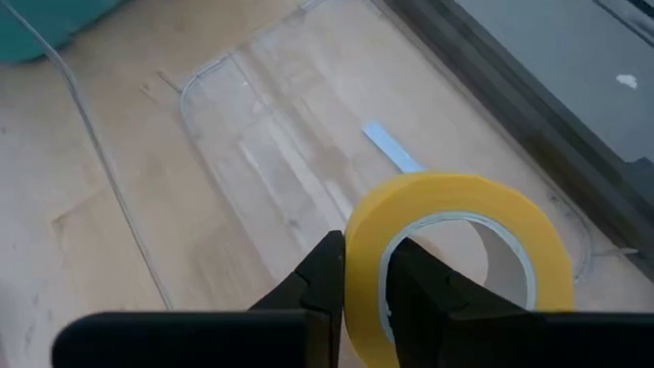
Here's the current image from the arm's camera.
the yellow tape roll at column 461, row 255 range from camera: 0.169 m
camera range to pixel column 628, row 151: 0.169 m
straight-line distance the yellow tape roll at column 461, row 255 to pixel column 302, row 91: 0.132 m
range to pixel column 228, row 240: 0.185 m
